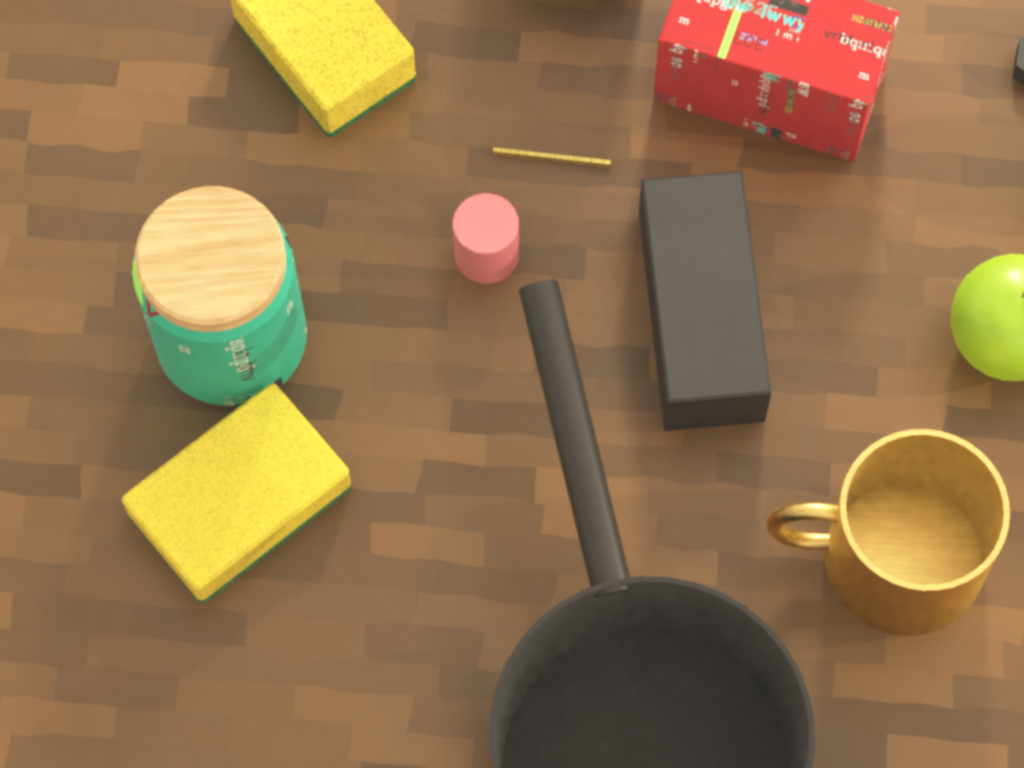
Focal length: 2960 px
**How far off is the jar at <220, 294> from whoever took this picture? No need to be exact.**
1.6 m

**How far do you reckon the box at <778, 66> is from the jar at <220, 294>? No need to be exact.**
0.4 m

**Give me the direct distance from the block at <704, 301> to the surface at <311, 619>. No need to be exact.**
0.3 m

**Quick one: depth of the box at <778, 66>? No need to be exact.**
1.7 m

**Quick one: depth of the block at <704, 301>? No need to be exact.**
1.7 m

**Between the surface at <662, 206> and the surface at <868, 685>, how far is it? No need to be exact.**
0.3 m

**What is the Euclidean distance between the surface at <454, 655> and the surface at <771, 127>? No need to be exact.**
0.4 m

